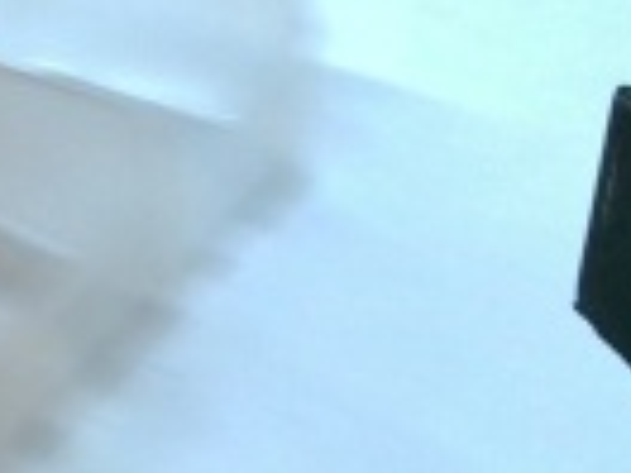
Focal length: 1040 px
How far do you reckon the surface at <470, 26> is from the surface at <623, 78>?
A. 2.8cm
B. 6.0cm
B
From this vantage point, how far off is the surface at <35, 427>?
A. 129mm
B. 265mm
B
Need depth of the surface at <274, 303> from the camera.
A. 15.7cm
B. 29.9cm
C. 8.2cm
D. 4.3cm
B
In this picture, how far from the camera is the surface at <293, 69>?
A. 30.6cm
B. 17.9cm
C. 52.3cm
A
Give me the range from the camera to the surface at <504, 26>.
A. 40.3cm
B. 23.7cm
A
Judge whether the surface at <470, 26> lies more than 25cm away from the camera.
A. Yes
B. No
A
